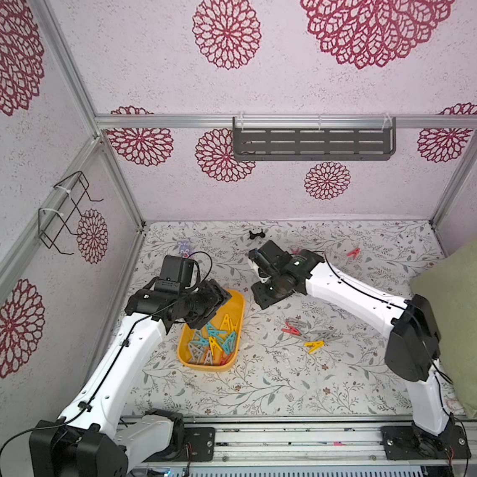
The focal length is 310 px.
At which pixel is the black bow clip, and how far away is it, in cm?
(262, 234), 119.9 cm
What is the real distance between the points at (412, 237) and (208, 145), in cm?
81.8
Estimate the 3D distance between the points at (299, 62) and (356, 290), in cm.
65.4
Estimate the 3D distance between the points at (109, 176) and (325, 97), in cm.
75.4
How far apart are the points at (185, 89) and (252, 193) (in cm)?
41.7
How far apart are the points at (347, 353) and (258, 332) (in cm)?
26.6
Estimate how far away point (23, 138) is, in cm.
70.0
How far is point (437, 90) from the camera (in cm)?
90.4
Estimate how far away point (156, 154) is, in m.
1.052
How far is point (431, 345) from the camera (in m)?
0.540
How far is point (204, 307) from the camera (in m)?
0.692
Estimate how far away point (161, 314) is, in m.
0.523
